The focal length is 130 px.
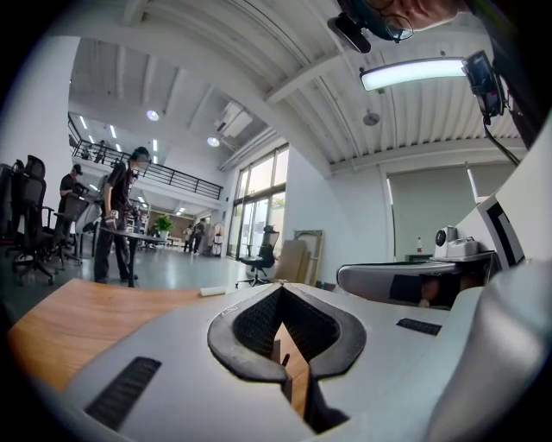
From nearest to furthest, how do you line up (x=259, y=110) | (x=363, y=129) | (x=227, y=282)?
(x=259, y=110)
(x=363, y=129)
(x=227, y=282)

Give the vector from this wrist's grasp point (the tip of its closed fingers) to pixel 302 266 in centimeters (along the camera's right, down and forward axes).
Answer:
(44.7, 82.6, 226.5)

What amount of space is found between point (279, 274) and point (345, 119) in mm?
2947

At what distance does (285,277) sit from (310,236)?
0.971 m

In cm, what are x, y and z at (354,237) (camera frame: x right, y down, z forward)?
(134.1, 31.1, 208.4)

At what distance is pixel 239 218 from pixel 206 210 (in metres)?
1.909

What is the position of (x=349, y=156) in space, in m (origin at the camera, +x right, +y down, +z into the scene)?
(1.385, -1.234, 2.203)

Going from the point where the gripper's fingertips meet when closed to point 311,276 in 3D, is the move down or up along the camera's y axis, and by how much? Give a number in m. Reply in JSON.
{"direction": "down", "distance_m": 0.981}

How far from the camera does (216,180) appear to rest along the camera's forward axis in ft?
19.464

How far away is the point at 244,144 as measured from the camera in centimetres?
518.5

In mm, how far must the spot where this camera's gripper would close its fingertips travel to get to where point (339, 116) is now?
2131

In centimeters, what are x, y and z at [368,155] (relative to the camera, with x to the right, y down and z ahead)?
(170.2, -121.4, 202.2)

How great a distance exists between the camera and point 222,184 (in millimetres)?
6102

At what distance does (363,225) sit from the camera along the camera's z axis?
2.035m

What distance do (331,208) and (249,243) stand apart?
115.82 inches

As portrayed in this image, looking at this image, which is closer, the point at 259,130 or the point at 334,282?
the point at 334,282

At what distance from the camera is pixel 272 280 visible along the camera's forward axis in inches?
98.51

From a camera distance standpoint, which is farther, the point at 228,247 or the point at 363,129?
the point at 228,247

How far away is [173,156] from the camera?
14.693 ft

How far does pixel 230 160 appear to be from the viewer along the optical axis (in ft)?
17.943

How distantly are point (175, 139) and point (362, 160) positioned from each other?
6.936 m

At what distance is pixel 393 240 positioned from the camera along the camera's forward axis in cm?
169.2

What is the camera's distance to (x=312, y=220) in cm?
270.3

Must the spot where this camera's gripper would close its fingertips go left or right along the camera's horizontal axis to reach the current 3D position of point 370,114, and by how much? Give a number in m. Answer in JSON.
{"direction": "right", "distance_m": 0.994}

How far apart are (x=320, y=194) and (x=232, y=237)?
3.863 m

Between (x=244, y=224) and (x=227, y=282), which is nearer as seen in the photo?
(x=227, y=282)

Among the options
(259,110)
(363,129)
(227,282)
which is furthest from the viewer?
(227,282)
